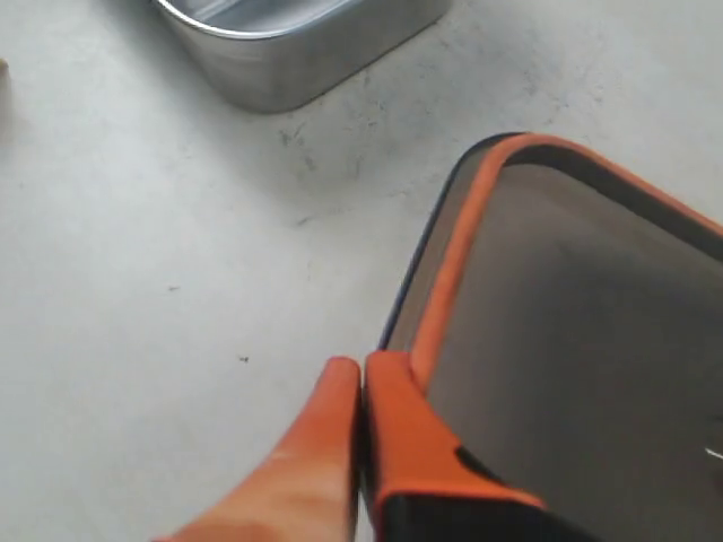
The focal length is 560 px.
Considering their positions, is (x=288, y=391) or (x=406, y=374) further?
(x=288, y=391)

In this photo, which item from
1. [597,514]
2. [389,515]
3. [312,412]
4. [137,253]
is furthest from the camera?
[137,253]

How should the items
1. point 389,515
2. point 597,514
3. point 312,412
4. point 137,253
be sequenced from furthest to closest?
point 137,253, point 597,514, point 312,412, point 389,515

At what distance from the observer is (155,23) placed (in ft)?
0.857

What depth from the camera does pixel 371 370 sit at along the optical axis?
10.6cm

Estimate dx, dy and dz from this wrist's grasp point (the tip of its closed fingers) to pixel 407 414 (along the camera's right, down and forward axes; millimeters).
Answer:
(6, -7, -30)

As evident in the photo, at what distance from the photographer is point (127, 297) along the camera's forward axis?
215 mm

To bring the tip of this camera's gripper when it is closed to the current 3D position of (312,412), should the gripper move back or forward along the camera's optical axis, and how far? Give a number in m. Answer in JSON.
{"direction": "back", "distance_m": 0.029}

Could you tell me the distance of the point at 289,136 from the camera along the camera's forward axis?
0.798ft

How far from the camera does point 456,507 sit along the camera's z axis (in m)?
0.065

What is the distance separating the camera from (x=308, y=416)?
0.091 m

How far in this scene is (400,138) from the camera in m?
0.245

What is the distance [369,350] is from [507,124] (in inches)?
4.71

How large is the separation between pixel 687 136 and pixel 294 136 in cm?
17.8

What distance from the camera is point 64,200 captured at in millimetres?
228

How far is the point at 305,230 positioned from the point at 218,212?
0.120ft

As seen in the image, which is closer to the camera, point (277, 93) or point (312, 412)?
point (312, 412)

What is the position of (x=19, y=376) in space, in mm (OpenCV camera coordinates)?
(-123, 47, 204)

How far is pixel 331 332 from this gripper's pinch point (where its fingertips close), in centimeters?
9.4

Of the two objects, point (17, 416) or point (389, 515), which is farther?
point (17, 416)

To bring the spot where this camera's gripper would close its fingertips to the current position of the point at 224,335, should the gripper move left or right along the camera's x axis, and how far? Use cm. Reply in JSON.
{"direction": "left", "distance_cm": 5.3}

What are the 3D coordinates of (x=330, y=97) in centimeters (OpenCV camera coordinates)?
(-1.3, -6.7, 25.0)

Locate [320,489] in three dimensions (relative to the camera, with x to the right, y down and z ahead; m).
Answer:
(-0.005, 0.030, 0.070)

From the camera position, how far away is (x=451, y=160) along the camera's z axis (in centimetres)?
24.2

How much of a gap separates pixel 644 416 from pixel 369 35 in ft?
0.584

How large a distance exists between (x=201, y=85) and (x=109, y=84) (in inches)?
1.59

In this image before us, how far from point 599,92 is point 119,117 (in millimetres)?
216
